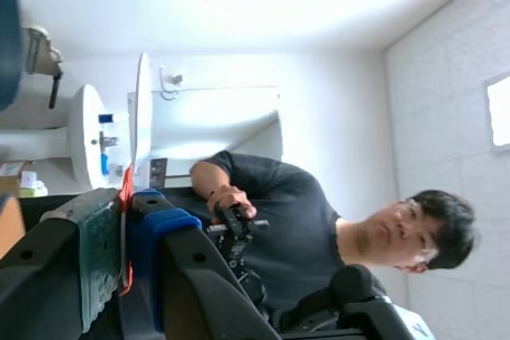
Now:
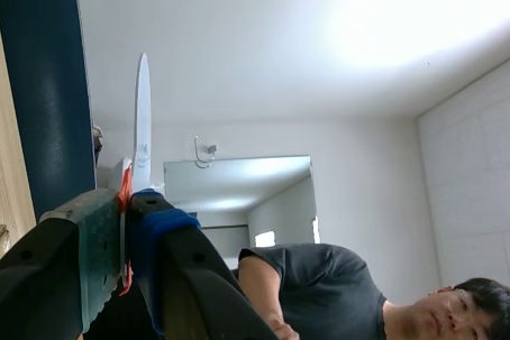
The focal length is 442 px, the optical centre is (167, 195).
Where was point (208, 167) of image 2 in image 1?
[174, 99]
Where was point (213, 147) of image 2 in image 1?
[179, 77]
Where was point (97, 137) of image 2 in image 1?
[56, 63]
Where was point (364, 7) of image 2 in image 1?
out of view
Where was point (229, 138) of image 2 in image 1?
[195, 69]
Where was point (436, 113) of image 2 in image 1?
[403, 44]
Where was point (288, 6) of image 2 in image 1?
out of view
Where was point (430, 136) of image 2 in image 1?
[397, 68]
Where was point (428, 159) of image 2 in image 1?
[393, 92]
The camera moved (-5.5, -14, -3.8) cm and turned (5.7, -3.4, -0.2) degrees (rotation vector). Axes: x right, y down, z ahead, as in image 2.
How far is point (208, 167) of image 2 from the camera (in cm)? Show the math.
Same point in image 1: (174, 99)
Lens distortion: small
With the camera's turn undone = (174, 99) rotated by (-5.7, 3.4, 0.2) degrees = (200, 144)
Disparity in y = 144 − 167 = -23 px
Pixels from centre = 144 − 195 = -51 px
Depth = (focal length × move down − pixels from centre × move ahead) / disparity = (442 × (-14) − (-51) × (-3.8)) / (-23) = (-6188 − 193.8) / (-23) = -6381.8 / (-23) = 277.5 cm
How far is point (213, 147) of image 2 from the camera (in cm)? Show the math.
Same point in image 1: (179, 77)
Lens distortion: small
With the camera's turn undone = (179, 77) rotated by (-5.7, 3.4, 0.2) degrees = (205, 123)
Disparity in y = 123 − 147 = -24 px
Pixels from centre = 123 − 195 = -72 px
Depth = (focal length × move down − pixels from centre × move ahead) / disparity = (442 × (-14) − (-72) × (-3.8)) / (-24) = (-6188 − 273.6) / (-24) = -6461.6 / (-24) = 269.2 cm
